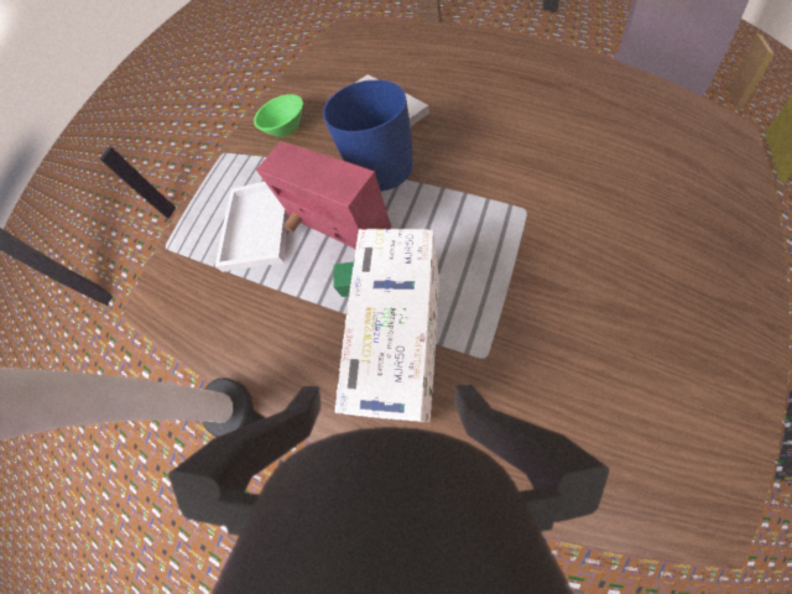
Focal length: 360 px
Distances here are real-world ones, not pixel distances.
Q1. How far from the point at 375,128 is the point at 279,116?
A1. 364 mm

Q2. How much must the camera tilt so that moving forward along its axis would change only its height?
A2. 22 deg

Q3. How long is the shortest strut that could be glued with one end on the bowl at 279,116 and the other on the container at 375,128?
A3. 147 mm

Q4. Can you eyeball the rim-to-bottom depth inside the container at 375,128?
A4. 136 mm

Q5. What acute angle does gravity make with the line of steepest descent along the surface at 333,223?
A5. 1 deg

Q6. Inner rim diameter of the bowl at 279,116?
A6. 99 mm

